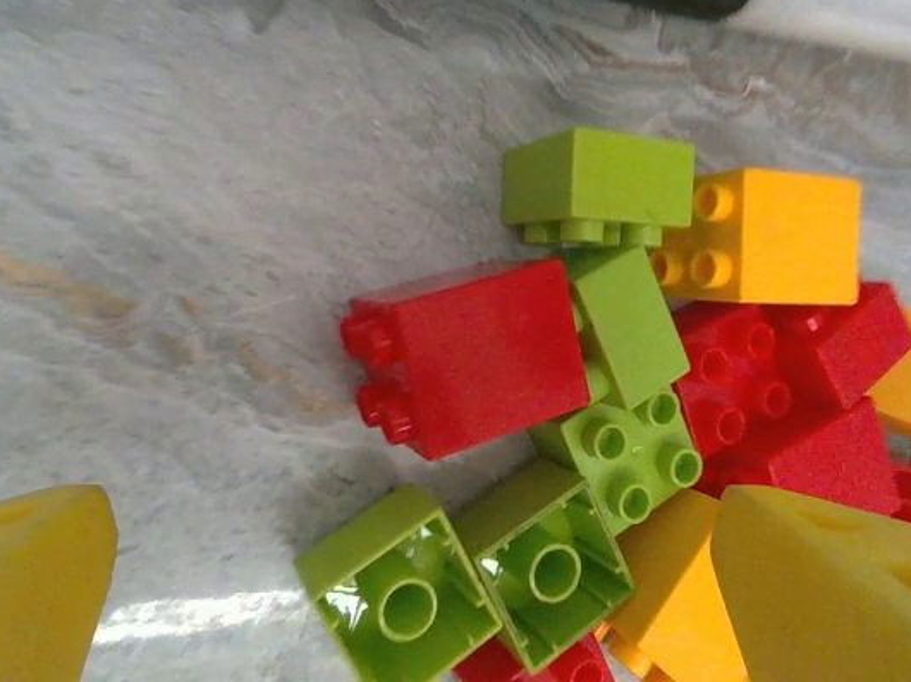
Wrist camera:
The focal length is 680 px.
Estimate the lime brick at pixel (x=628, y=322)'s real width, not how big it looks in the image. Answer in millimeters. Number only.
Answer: 21
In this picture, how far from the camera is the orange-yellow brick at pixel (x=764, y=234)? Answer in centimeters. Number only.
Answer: 15.7
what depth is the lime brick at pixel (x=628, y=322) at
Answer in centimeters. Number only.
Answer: 14.5
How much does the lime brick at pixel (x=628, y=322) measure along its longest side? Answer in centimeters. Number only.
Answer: 3.5
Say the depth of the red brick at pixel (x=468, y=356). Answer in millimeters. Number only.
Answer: 132
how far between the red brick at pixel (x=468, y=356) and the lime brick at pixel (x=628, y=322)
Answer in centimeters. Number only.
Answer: 3.8
